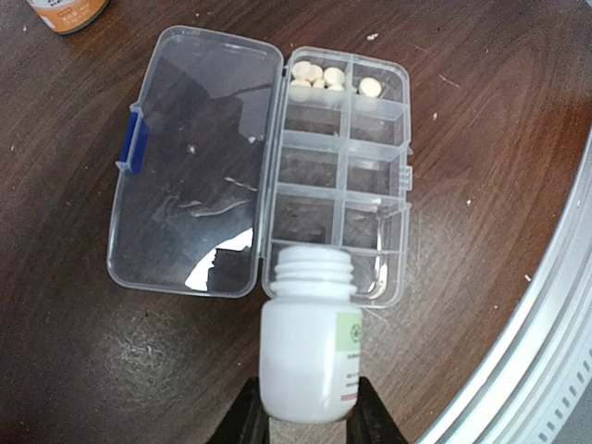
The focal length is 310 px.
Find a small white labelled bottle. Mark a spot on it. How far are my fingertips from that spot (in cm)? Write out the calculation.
Where the fingertips would meet: pixel (307, 393), depth ≈ 9.3 cm
Small white labelled bottle: pixel (311, 324), depth ≈ 7.7 cm
Forward = object depth - fingertip depth = 7.7 - 9.3 = -1.6 cm
Right of the fingertips ≈ 0.1 cm
Down from the fingertips ≈ -2.9 cm
Straight-line distance = √(forward² + right² + down²) = √((-1.6)² + 0.1² + (-2.9)²) = 3.3 cm
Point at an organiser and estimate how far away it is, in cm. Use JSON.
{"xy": [243, 164], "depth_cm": 15.3}
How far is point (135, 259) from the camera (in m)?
0.144
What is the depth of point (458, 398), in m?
0.154
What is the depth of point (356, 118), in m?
0.160
